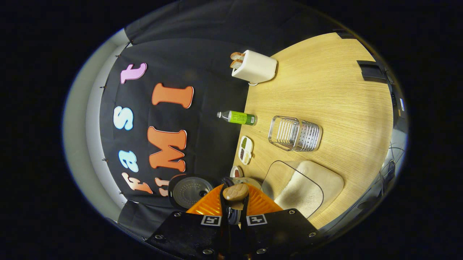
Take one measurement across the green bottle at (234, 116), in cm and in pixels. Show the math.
Real size ≈ 20.3 cm
Edge pixels: (217, 114), (256, 120)
Apparent size = √((256 - 217)² + (120 - 114)²) = 39 px
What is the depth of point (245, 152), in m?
0.663
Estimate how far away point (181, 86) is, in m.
0.687
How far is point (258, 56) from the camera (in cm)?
36.4
